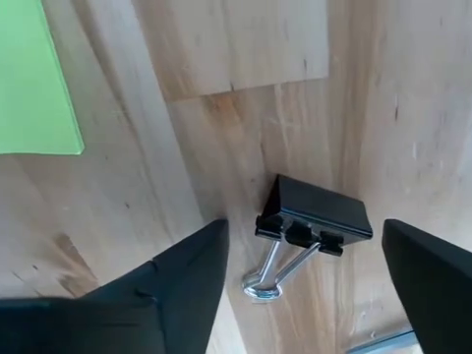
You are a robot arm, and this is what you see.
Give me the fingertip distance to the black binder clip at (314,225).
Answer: About 1.5 cm
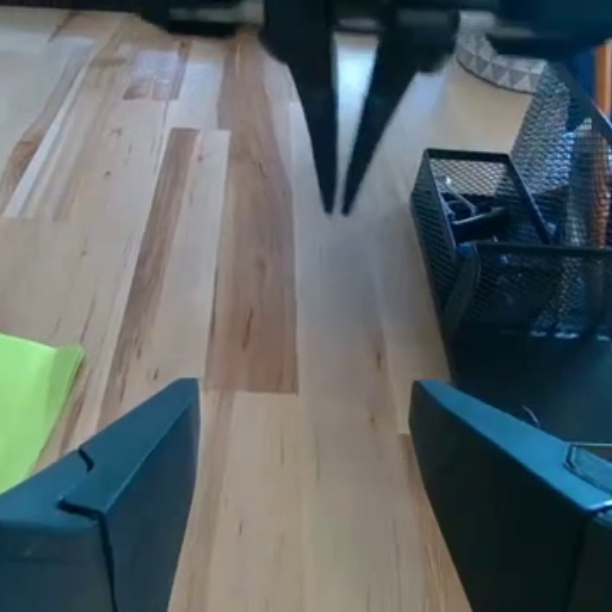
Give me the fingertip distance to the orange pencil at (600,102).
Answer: About 23.4 cm
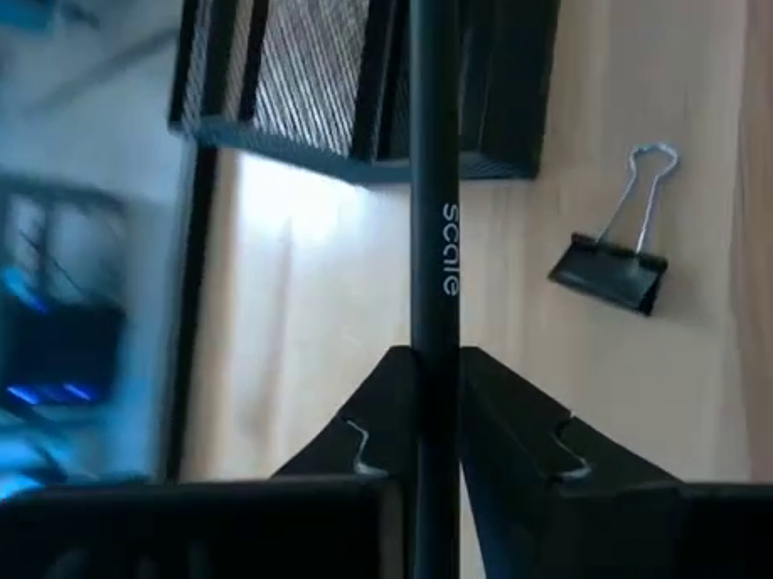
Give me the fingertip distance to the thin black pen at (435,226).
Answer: About 3.3 cm
